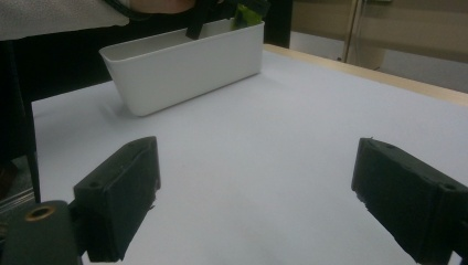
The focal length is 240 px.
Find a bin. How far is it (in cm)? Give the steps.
Location: (182, 72)
Edges: (115, 83), (262, 49)
Apparent size = sqrt((262 - 115)^2 + (83 - 49)^2) = 151 px
Physical size ≈ 25.6 cm
Depth = focal length * physical size / apparent size = 240 * 25.6 / 151 = 40.7 cm
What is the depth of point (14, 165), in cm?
124.1
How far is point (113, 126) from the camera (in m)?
0.362
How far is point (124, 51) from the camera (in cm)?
39.5
